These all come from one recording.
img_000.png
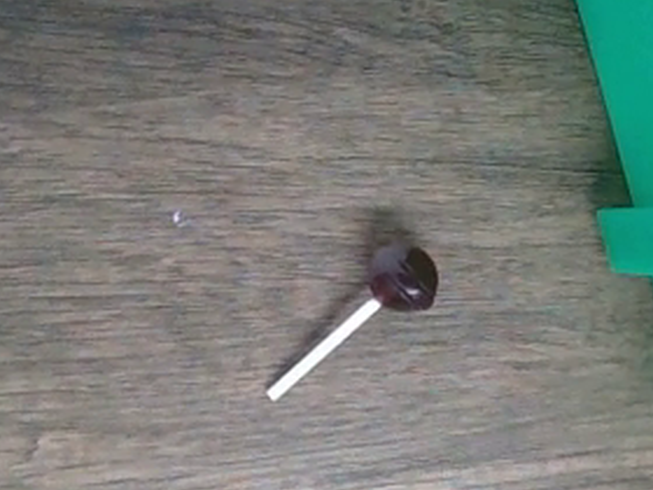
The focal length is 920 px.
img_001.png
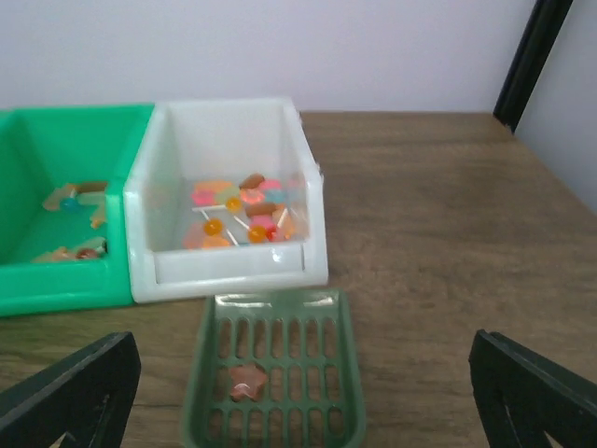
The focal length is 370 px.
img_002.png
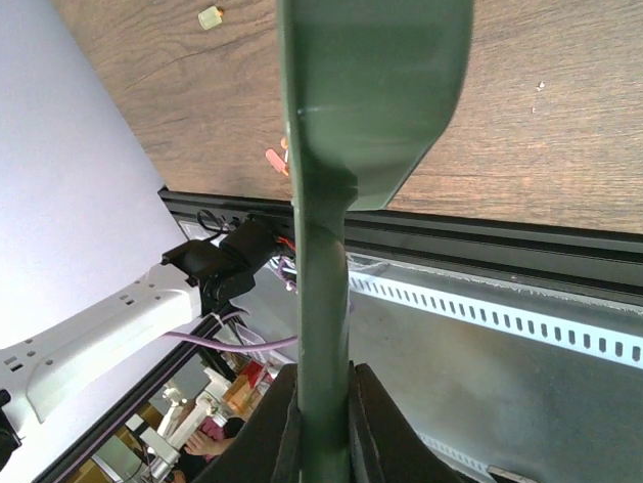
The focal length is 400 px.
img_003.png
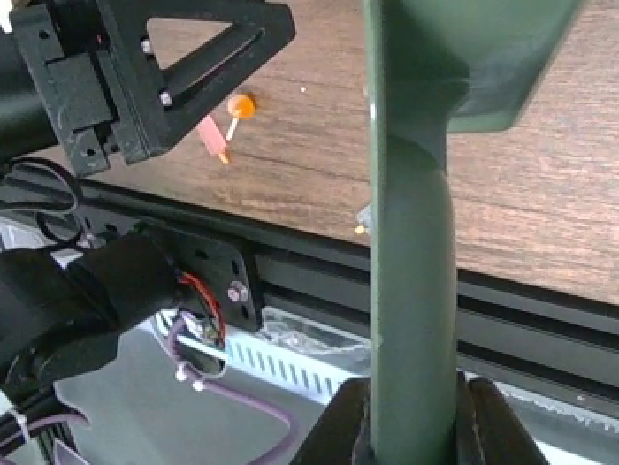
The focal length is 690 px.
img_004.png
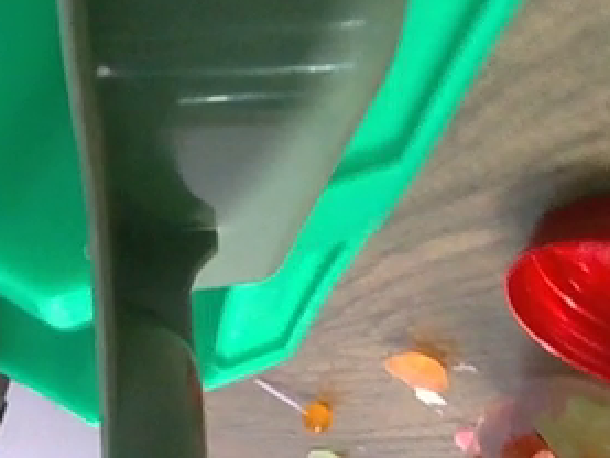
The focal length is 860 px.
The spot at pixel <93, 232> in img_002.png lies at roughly 67.6 centimeters from the camera.
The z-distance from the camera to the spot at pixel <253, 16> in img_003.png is 28.5 centimeters.
